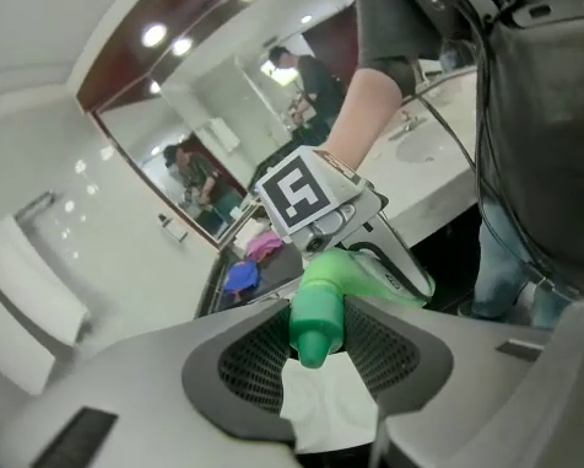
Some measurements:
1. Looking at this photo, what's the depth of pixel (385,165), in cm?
about 76.7 centimeters
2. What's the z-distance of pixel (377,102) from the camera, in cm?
about 20.5 centimeters
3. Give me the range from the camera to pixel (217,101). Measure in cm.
about 188.3 centimeters
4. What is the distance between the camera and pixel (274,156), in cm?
about 233.4 centimeters
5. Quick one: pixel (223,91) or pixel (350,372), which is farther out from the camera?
pixel (223,91)
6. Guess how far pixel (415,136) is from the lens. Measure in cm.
about 74.7 centimeters
